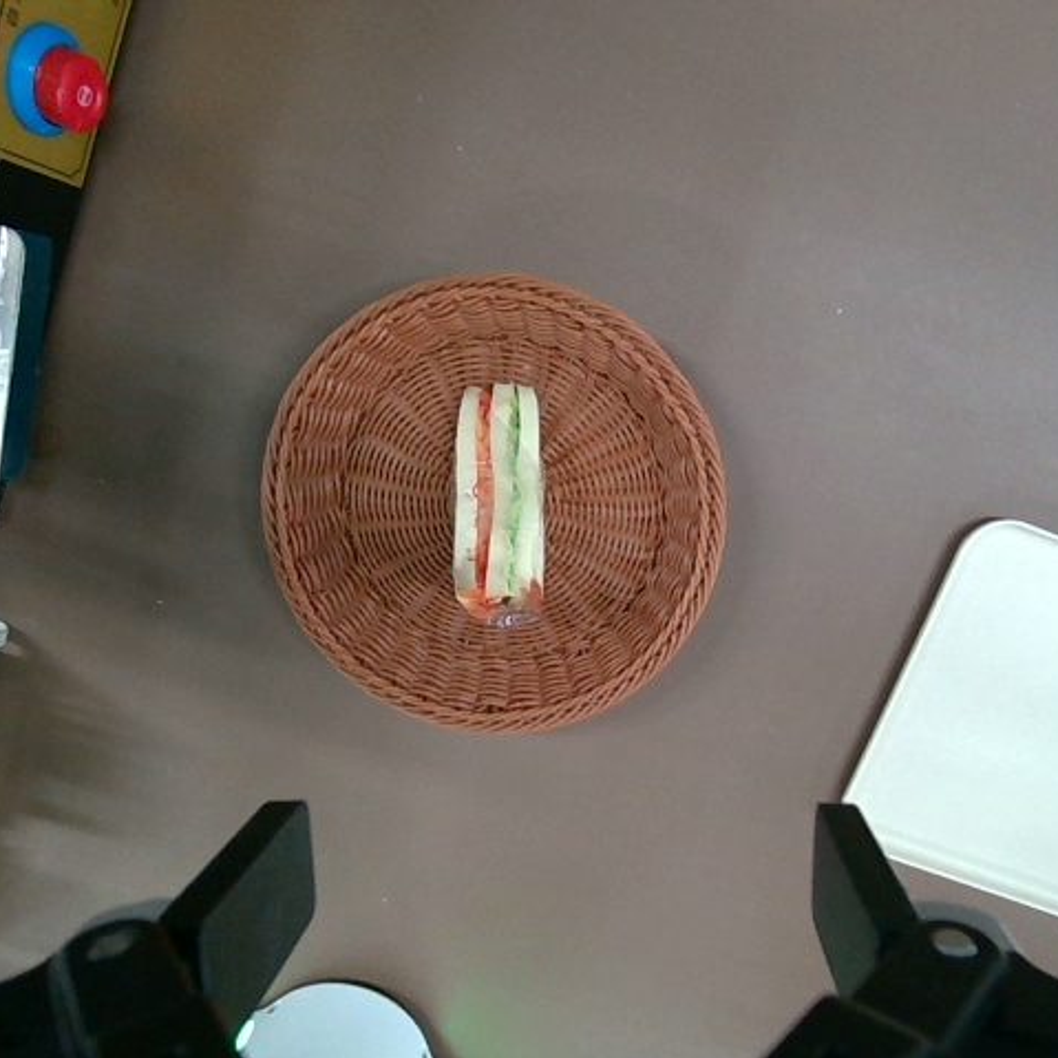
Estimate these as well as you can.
Side to side, the width of the round reddish-brown woven wicker basket is about 294 mm.
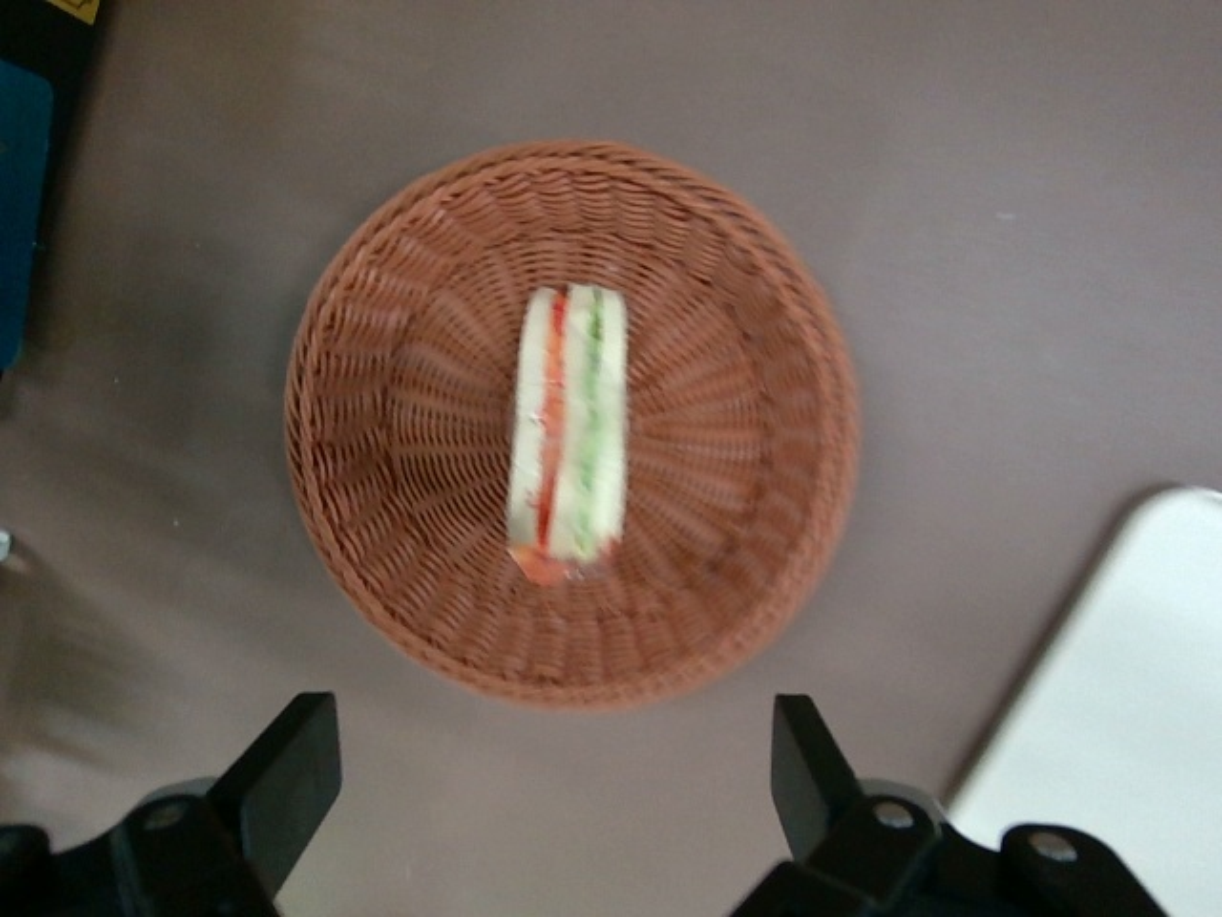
Side to side, the width of the wicker basket is about 293 mm.
